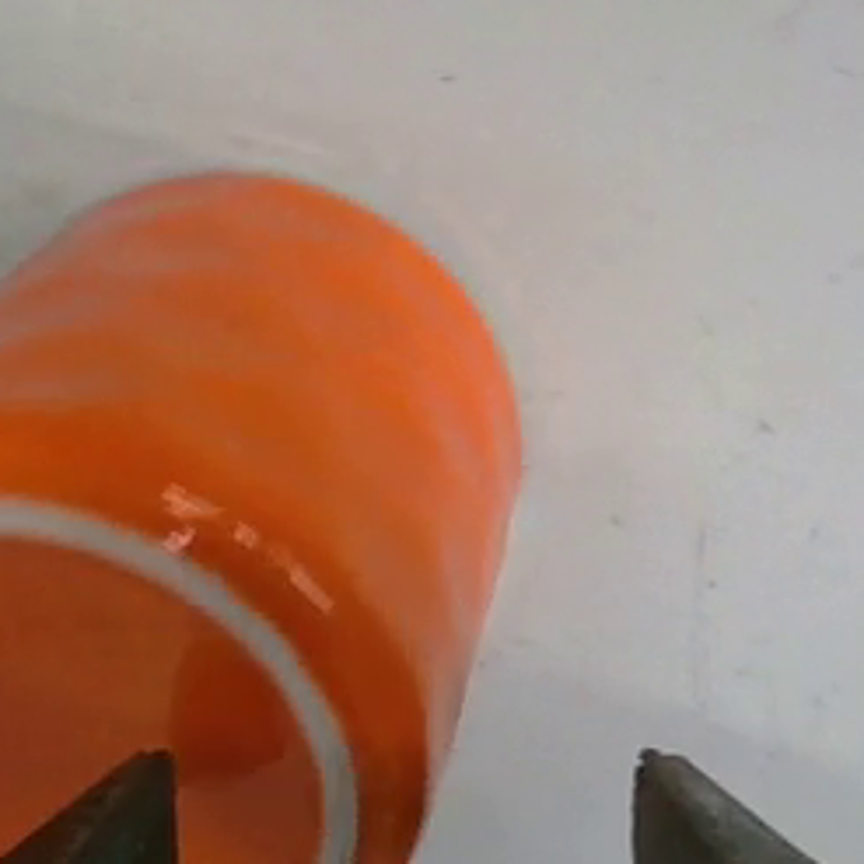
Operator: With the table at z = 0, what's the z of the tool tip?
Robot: Roughly 82 mm.
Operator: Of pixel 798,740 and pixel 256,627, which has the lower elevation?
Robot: Pixel 798,740.
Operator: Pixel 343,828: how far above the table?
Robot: Roughly 86 mm.
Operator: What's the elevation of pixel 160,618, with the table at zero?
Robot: Roughly 85 mm.
